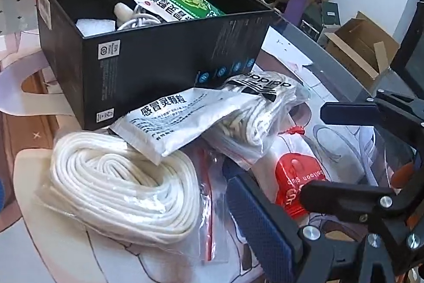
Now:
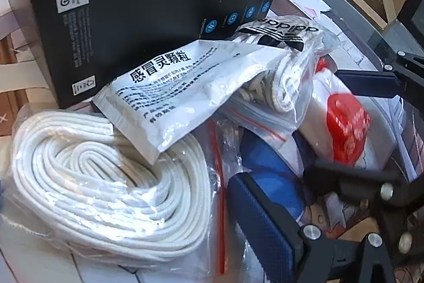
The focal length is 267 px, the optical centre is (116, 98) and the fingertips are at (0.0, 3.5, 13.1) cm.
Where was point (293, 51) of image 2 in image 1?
[267, 101]
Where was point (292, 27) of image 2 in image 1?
[271, 81]
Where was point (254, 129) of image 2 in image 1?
[230, 156]
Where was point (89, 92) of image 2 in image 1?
[108, 121]
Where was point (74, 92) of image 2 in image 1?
[97, 120]
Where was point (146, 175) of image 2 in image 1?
[150, 180]
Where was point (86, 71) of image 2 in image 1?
[108, 104]
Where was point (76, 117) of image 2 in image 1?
[101, 136]
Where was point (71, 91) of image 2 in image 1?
[95, 118]
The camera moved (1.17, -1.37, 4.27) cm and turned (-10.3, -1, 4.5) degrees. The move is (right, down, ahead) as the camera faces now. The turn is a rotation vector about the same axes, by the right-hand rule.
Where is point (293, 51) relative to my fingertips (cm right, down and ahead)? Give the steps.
Match in image 1: (267, 101)
Lens distortion: too large to triangulate
Depth ≈ 12.1 cm
Right of the camera ≈ 9.7 cm
Down from the camera ≈ -2.6 cm
Offset = (right, down, depth) - fingertips = (9.7, -2.6, 12.1) - (0.0, 3.5, 13.1) = (9.7, -6.1, -1.0) cm
Between the fingers? no
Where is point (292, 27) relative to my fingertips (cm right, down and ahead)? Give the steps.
Match in image 1: (271, 81)
Lens distortion: too large to triangulate
Depth ≈ 13.9 cm
Right of the camera ≈ 11.3 cm
Down from the camera ≈ -4.6 cm
Offset = (right, down, depth) - fingertips = (11.3, -4.6, 13.9) - (0.0, 3.5, 13.1) = (11.3, -8.1, 0.8) cm
Between the fingers? no
